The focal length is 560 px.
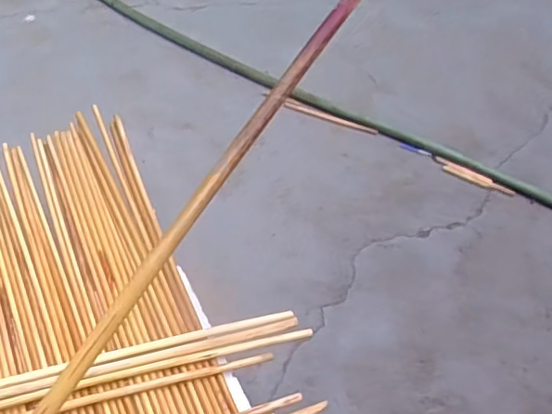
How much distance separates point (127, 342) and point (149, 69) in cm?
80.1

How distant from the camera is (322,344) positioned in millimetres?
893

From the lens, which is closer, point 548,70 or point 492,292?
point 492,292

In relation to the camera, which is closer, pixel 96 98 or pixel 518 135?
pixel 96 98

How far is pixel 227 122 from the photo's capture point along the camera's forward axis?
114.8cm

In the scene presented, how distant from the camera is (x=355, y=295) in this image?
97.0cm

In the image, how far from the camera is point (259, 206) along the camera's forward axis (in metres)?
1.02

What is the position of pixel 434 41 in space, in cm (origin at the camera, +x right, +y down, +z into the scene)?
(35.7, -38.5, 143.2)

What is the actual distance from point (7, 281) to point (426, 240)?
0.76m

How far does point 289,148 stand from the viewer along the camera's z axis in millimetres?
1132

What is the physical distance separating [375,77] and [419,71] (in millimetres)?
104

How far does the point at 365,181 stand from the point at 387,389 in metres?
0.41

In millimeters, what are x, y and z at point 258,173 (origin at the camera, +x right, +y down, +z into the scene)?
(-38, -62, 1062)

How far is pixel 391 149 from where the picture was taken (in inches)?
46.65

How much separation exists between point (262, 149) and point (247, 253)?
0.25 m

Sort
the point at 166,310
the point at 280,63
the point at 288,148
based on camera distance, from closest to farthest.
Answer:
the point at 166,310, the point at 288,148, the point at 280,63

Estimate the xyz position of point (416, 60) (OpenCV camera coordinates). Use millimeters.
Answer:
(308, -333, 1393)

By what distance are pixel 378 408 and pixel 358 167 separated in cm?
47.2

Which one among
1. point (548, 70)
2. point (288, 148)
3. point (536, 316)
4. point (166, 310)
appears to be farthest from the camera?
point (548, 70)

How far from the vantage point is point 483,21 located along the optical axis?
1.50 metres

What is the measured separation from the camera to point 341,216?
106.6 cm

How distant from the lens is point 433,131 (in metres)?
1.29
